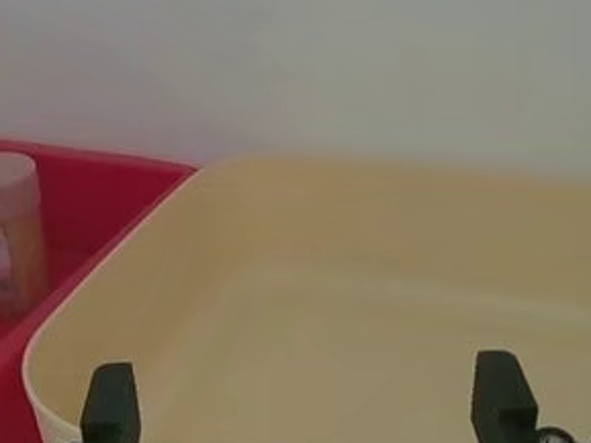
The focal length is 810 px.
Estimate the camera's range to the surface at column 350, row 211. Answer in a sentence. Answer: The camera sees the surface at column 350, row 211 at a depth of 46.7 cm.
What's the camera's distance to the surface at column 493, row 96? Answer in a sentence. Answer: From the viewpoint of this photo, the surface at column 493, row 96 is 43.5 cm away.
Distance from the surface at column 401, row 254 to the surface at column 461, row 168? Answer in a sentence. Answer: The distance of the surface at column 461, row 168 from the surface at column 401, row 254 is about 6.1 cm.
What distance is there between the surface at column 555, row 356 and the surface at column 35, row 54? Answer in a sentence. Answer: The estimated distance from the surface at column 35, row 54 to the surface at column 555, row 356 is 35.2 cm.
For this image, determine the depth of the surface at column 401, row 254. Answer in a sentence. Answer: The scene depth at the surface at column 401, row 254 is 47.0 cm.
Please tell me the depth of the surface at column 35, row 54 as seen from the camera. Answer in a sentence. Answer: The surface at column 35, row 54 appears at a camera distance of 49.4 cm.
